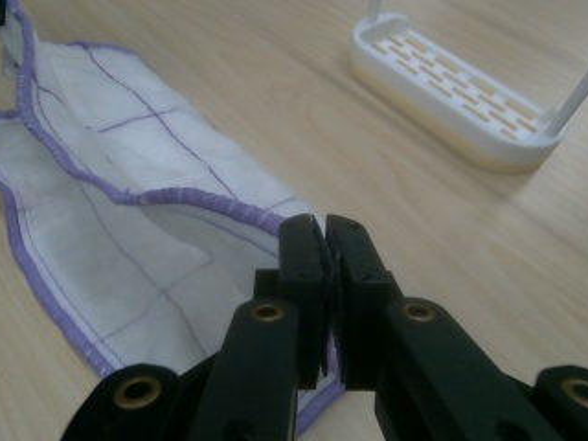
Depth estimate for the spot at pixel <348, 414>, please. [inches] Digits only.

6.8

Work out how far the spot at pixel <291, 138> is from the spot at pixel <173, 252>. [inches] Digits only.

4.4

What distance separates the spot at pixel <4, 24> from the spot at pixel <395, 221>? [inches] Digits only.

9.4

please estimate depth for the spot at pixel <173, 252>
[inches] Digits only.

8.1

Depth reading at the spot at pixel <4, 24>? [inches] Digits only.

8.0

